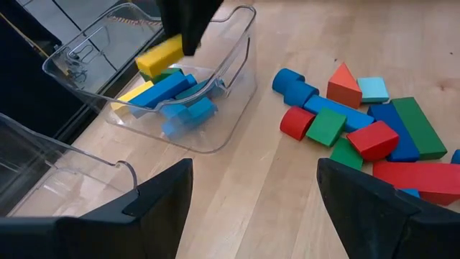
Q: The green block at (x=428, y=143) doesn't move. Which way, right or left, does the long blue block at (x=358, y=119) need to travel in the image to reach it?
A: right
Q: Would a straight-line move of 0.3 meters from the gripper's fingertips be enough to reach the red block at (x=374, y=139)?
A: Yes.
Q: Would the fingertips end up short of the green block at (x=428, y=143) if the gripper moved forward exactly 0.21 meters?
A: No.
